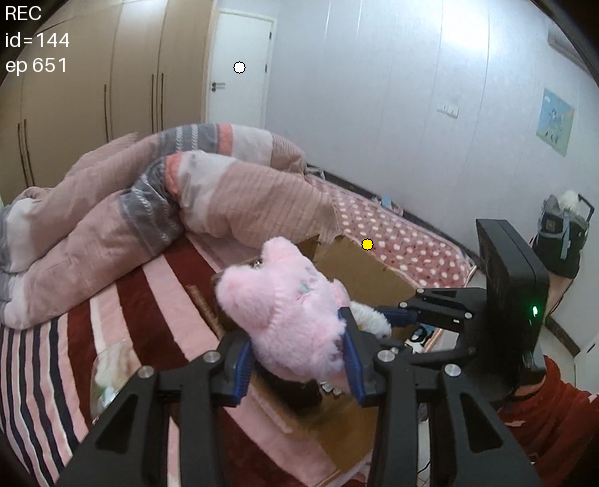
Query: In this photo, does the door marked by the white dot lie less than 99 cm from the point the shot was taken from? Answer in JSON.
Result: {"estimate": false}
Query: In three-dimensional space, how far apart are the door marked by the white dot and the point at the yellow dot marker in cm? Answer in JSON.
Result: {"estimate_cm": 272.1}
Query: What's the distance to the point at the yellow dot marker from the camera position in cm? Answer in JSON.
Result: {"estimate_cm": 56.1}
